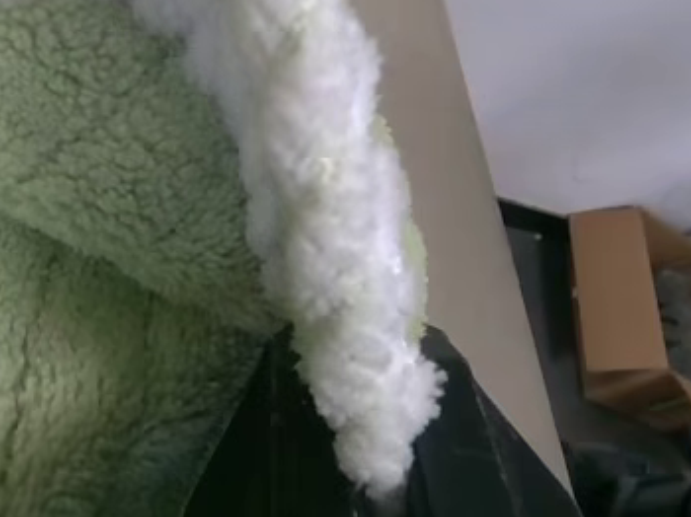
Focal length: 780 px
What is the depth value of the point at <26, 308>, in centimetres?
The camera is 8.2 centimeters from the point at <26, 308>.
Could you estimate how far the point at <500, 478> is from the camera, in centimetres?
6.4 centimeters or so.
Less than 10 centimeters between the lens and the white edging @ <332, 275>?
Yes.
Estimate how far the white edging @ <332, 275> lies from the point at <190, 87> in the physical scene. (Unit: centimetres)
Estimated: 2.7 centimeters.
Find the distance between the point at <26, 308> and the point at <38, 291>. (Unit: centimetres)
Estimated: 0.2 centimeters.
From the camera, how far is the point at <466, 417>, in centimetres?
6.7 centimeters.
